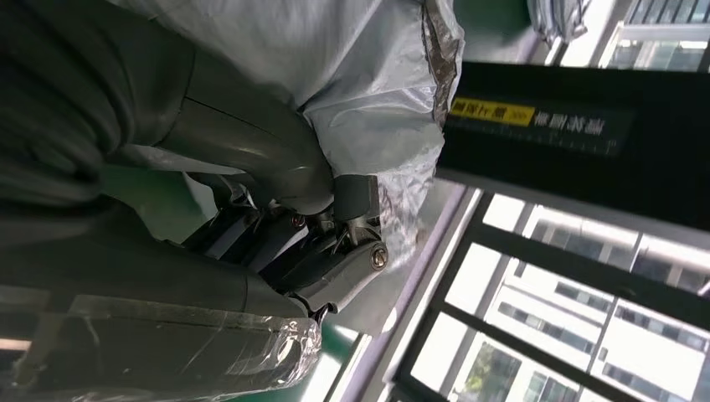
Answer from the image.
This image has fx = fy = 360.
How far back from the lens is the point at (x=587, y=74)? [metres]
0.353
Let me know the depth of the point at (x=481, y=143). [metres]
0.383
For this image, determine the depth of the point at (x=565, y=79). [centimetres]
36.3
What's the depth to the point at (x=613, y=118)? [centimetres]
32.3
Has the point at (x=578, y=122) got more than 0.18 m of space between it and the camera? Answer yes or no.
yes
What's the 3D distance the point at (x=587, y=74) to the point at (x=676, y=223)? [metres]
0.166
